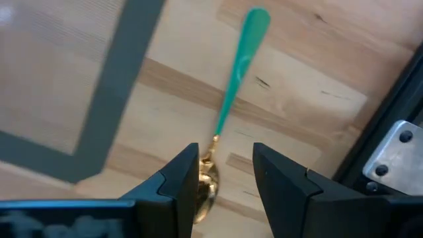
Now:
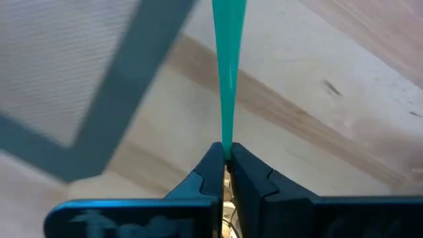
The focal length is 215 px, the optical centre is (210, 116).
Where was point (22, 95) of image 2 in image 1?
[30, 119]
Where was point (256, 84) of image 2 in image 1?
[206, 86]
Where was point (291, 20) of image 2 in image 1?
[222, 38]
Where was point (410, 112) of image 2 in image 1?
[321, 92]
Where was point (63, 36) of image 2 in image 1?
[57, 70]
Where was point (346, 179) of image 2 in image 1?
[287, 148]
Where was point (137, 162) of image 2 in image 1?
[127, 158]
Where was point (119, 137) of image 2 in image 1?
[111, 141]
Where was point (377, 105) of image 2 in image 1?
[296, 89]
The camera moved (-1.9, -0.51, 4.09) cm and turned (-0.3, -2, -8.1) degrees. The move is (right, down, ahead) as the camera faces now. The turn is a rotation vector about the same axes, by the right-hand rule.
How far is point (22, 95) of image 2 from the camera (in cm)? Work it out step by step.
Same point in image 1: (30, 119)
Lens distortion: small
Corrected for the turn = (30, 119) rotated by (0.3, 2, 8.1) degrees = (44, 94)
Shift in x = 44 - 22 = 22 px
Pixels from centre = 44 - 210 = -166 px
Depth = (focal length × move right - pixels from centre × move ahead) / shift = (215 × (-1.9) - (-166) × 4.09) / 22 = (-408.5 - (-678.94)) / 22 = 270.44 / 22 = 12.3 cm
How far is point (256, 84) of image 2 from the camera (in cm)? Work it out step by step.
Same point in image 1: (206, 86)
Lens distortion: small
Corrected for the turn = (206, 86) rotated by (0.3, 2, 8.1) degrees = (218, 85)
Shift in x = 218 - 256 = -38 px
Pixels from centre = 218 - 210 = 8 px
Depth = (focal length × move right - pixels from centre × move ahead) / shift = (215 × (-1.9) - 8 × 4.09) / (-38) = (-408.5 - 32.72) / (-38) = -441.22 / (-38) = 11.6 cm
